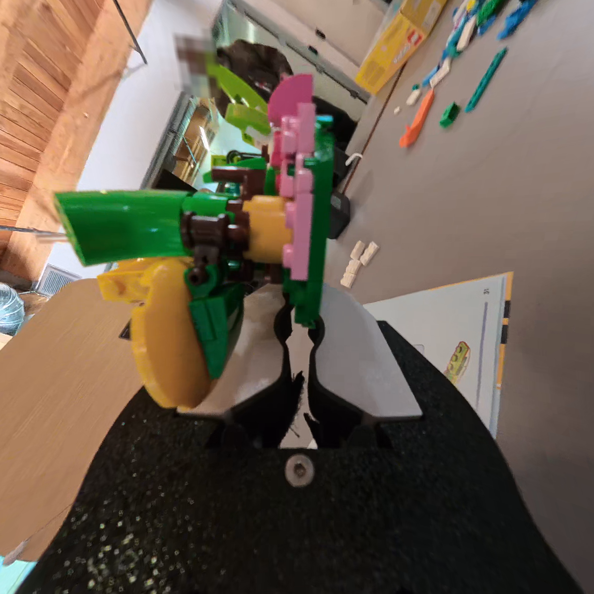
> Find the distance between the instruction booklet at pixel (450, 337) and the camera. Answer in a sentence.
The instruction booklet at pixel (450, 337) appears at a camera distance of 5.5 inches.
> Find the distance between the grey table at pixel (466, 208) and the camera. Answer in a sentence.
The grey table at pixel (466, 208) appears at a camera distance of 6.7 inches.
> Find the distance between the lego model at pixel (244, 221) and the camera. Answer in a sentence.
The lego model at pixel (244, 221) appears at a camera distance of 2.5 inches.
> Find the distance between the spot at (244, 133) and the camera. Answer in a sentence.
The spot at (244, 133) appears at a camera distance of 4.5 inches.
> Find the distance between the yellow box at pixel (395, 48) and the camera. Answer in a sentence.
The yellow box at pixel (395, 48) appears at a camera distance of 17.5 inches.
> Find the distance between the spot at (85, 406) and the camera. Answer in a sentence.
The spot at (85, 406) appears at a camera distance of 13.4 inches.
